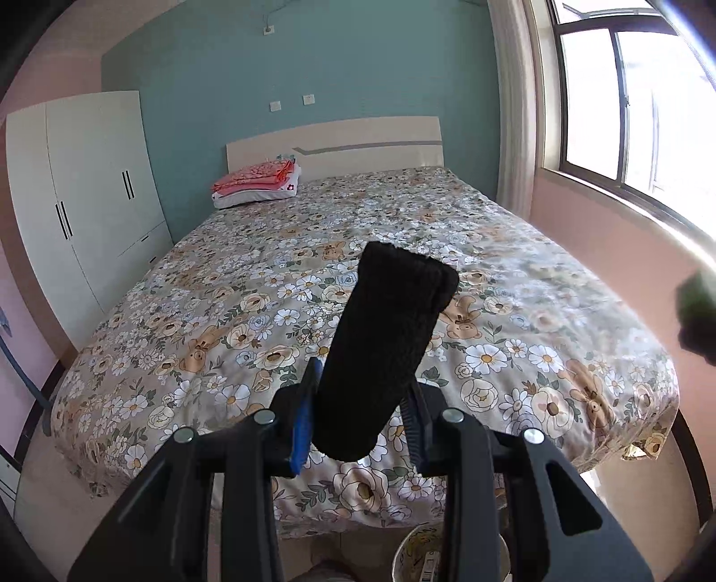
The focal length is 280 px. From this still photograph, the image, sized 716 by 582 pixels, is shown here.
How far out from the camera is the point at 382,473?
339 millimetres

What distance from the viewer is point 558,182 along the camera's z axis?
4.593 ft

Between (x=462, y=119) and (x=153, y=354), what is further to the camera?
(x=462, y=119)

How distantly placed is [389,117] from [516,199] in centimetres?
120.9

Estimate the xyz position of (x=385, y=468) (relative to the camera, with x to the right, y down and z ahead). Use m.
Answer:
(0.035, 0.248, 0.344)

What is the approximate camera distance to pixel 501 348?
483mm

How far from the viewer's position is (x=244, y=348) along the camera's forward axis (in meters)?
0.567

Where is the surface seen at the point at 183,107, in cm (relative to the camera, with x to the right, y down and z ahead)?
(-162.0, -173.0, 163.4)

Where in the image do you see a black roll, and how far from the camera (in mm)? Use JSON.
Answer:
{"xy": [387, 349], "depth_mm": 82}

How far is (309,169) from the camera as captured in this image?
79.96 inches

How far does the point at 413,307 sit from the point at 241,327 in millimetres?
634

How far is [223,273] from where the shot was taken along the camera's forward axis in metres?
0.914

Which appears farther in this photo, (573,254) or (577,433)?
(573,254)

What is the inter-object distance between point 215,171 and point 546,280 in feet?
8.365

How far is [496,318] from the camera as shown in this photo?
55.7 cm

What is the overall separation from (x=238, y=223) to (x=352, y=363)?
1.599m

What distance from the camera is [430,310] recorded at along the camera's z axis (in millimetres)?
78

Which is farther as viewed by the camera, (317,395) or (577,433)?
(577,433)
